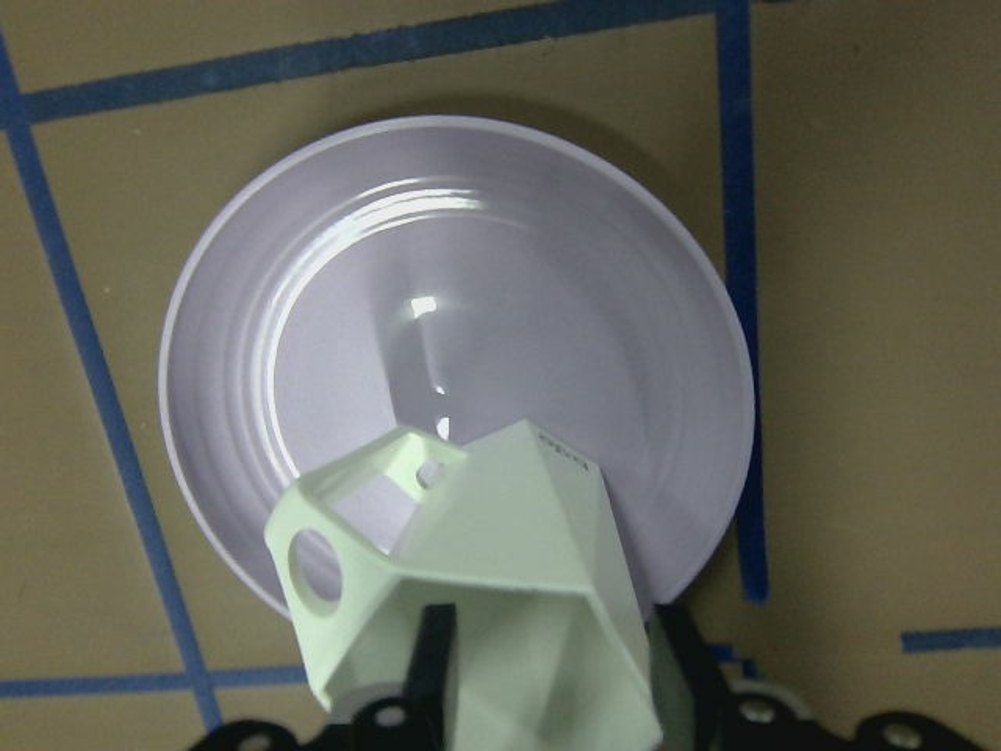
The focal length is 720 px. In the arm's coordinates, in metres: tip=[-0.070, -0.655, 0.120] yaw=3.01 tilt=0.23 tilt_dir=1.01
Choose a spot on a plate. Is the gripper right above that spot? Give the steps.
Plate: pixel (454, 277)
Spot straight below the gripper: (563, 557)
Offset right in the picture: about -0.039 m
Offset up in the picture: about 0.061 m
Picture right, in the arm's axes = (cos(yaw), sin(yaw)) = (cos(3.01), sin(3.01)) = (-0.991, 0.131)
Picture up, in the arm's axes = (-sin(yaw), cos(yaw)) = (-0.131, -0.991)
Move = offset right * picture right + offset up * picture up = -0.039 * (-0.991, 0.131) + 0.061 * (-0.131, -0.991) = (0.031, -0.066) m
Target = tip + move = (-0.070, -0.655) + (0.031, -0.066) = (-0.039, -0.721) m
Length of the move = sqrt(0.031^2 + (-0.066)^2) = 0.073 m
Lined up (within 0.02 m)? 0.073 >= 0.02, so no
